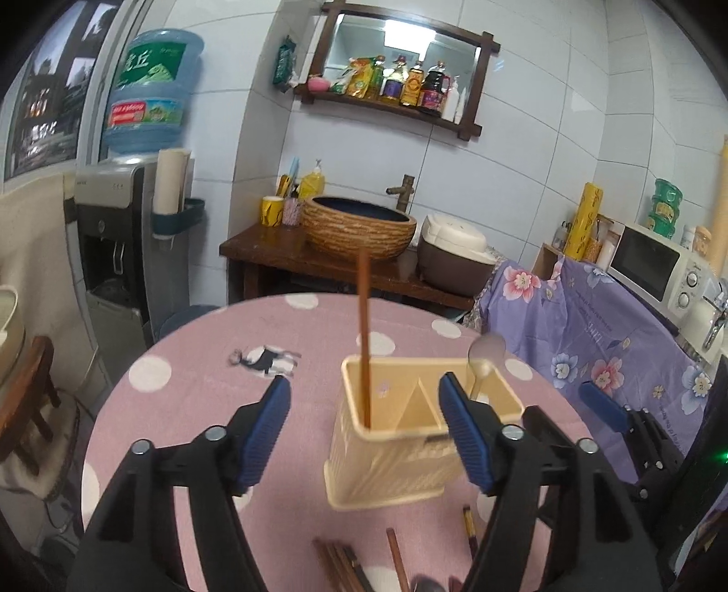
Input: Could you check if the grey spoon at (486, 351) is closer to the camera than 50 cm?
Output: yep
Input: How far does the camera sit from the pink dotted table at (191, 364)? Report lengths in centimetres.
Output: 34.3
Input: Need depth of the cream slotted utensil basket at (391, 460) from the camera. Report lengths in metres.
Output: 0.176
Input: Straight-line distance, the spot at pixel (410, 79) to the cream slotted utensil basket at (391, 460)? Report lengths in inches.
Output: 46.0
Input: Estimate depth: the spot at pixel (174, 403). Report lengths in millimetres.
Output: 278
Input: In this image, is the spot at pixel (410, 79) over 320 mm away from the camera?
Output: yep
